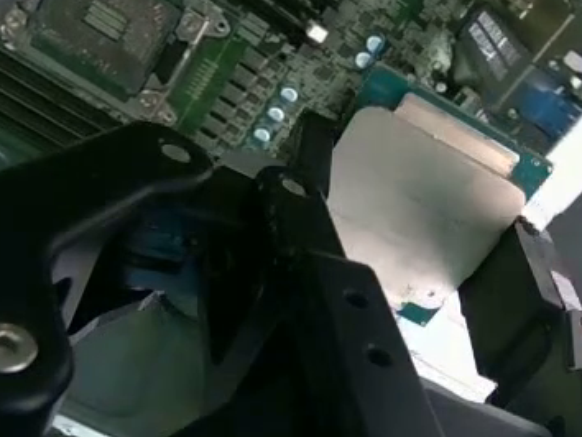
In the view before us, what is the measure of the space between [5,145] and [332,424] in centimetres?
34.0

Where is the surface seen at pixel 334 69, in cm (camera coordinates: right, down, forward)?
(2.2, -7.5, 32.8)

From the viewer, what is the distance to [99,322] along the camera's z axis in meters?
0.105

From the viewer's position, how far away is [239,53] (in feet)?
1.080

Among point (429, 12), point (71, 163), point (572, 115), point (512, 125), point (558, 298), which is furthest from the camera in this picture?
point (429, 12)

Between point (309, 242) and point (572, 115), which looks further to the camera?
point (572, 115)

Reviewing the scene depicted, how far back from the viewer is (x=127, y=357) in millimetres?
297

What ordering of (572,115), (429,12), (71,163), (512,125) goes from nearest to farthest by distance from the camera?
(71,163)
(572,115)
(512,125)
(429,12)

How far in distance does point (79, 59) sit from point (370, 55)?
0.145 m

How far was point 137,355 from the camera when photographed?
300 millimetres

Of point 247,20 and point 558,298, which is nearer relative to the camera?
point 558,298

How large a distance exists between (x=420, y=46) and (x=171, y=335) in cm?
18.7

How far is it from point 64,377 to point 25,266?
0.016 m

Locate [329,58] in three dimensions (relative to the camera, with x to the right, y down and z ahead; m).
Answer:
(0.020, -0.080, 0.325)

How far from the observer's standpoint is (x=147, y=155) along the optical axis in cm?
10.4

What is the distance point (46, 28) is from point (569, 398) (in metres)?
0.310

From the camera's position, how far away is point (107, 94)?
0.345 m

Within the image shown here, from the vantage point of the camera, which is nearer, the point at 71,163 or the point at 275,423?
the point at 275,423

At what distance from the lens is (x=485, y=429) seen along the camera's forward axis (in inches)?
3.25

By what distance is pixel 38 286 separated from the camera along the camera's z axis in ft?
0.240

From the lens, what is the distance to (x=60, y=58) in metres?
0.338

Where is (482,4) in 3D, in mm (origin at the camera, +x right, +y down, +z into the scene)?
(90, -102, 300)

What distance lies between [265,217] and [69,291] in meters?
0.030
